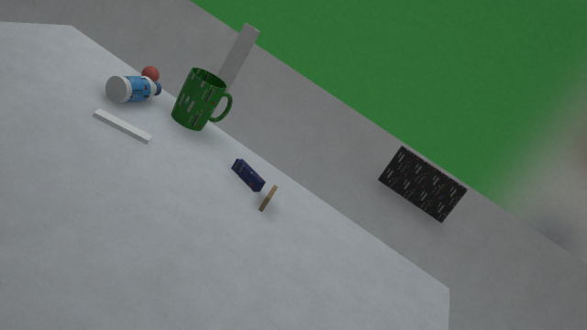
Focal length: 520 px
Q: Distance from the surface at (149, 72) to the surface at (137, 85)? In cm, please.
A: 16
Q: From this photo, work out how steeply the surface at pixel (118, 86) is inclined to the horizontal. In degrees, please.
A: 90
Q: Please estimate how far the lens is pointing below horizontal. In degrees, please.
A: 20
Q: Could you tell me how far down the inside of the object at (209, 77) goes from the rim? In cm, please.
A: 11
